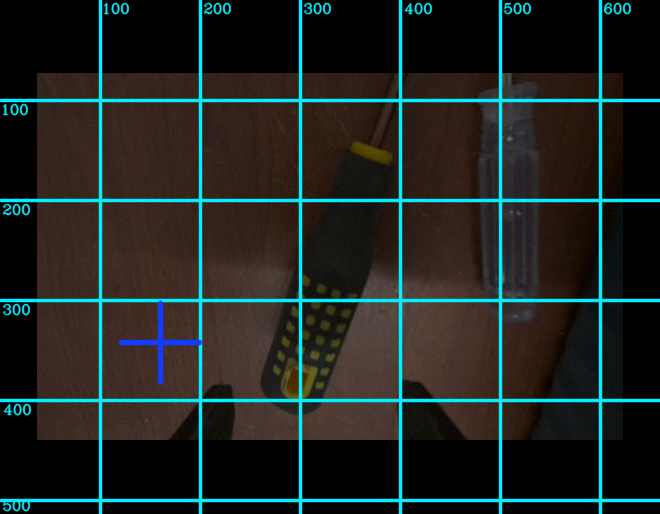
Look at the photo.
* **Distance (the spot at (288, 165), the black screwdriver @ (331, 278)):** 4.3 centimetres.
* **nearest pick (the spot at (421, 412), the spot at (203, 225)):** The spot at (421, 412).
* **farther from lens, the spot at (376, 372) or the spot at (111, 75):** The spot at (376, 372).
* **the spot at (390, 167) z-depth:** 10.1 centimetres.
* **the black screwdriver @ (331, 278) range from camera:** 10.5 centimetres.
